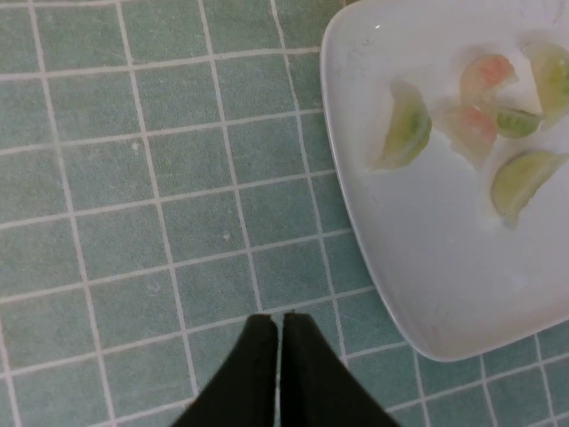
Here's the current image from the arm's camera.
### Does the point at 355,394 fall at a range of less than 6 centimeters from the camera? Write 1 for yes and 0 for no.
0

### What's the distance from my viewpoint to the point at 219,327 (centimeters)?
31.8 centimeters

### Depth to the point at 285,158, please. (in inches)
13.3 inches

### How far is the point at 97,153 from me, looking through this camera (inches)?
12.1 inches

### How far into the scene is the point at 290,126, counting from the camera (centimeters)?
34.1 centimeters

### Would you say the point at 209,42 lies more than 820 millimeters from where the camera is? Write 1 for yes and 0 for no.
0

